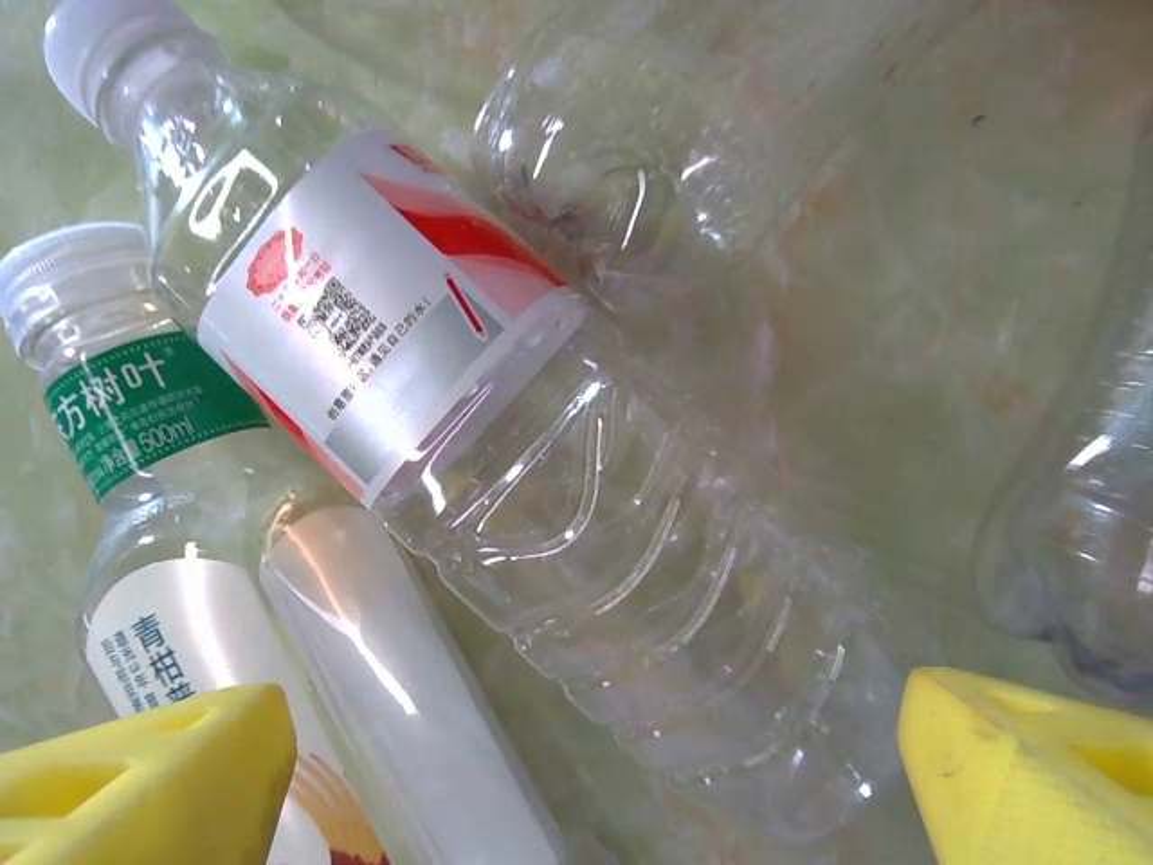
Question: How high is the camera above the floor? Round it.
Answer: The camera is at 0.18 metres.

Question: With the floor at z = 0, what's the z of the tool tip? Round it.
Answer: The tips are 0.09 metres up.

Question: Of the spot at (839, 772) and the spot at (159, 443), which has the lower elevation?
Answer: The spot at (839, 772) is lower.

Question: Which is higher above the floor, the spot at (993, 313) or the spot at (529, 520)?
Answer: The spot at (529, 520) is higher.

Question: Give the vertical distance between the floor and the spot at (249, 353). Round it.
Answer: It's 0.06 metres up.

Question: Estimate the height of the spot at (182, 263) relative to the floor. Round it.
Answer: It's 0.06 metres up.

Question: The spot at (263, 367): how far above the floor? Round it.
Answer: It's 0.06 metres up.

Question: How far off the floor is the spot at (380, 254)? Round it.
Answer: Its height is 0.06 metres.

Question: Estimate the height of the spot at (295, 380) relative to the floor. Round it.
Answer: It's 0.06 metres up.

